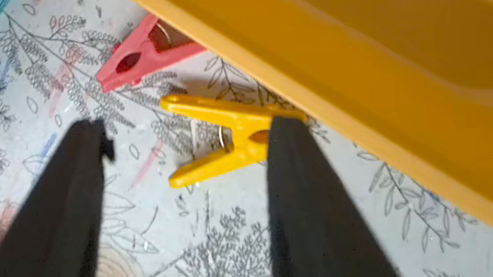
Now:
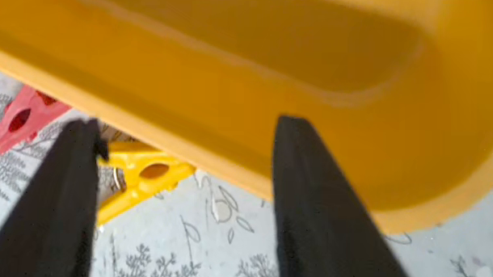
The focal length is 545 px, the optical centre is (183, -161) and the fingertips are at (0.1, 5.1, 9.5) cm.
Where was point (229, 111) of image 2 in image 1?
[358, 84]
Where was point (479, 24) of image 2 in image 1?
out of view
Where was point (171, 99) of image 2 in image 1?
[302, 61]
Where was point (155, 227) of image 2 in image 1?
[253, 192]
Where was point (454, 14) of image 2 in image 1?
out of view
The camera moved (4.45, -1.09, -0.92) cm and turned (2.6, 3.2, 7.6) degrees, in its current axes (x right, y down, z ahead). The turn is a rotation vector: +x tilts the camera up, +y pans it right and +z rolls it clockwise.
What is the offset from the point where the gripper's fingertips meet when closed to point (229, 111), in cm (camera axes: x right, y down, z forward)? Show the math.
Match in image 1: (358, 84)
Lens distortion: small
With the camera's turn undone = (358, 84) rotated by (-2.6, -3.2, -7.6) degrees = (361, 86)
Disparity in x = 361 − 229 = 132 px
Pixels from centre = 361 − 183 = 178 px
Depth = (focal length × move right − pixels from centre × move ahead) ÷ disparity = (545 × 4.45 − 178 × (-0.92)) ÷ 132 = (2425.25 − (-163.76)) ÷ 132 = 2589.01 ÷ 132 = 19.6 cm
Right of the camera ≈ 1.6 cm
Down from the camera ≈ 9.1 cm
Offset = (right, down, depth) − fingertips = (1.6, 9.1, 19.6) − (0.1, 5.1, 9.5) = (1.5, 4.0, 10.1) cm
Is that point where the fingertips would close? no
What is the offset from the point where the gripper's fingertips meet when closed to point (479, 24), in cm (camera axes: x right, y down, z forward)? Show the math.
Match in image 1: out of view, so can't triangulate
Estimated depth ≈ 18.7 cm
Right of the camera ≈ 10.2 cm
Down from the camera ≈ 5.9 cm
Offset = (right, down, depth) − fingertips = (10.2, 5.9, 18.7) − (0.1, 5.1, 9.5) = (10.1, 0.8, 9.2) cm
Is that point where the fingertips would close? no
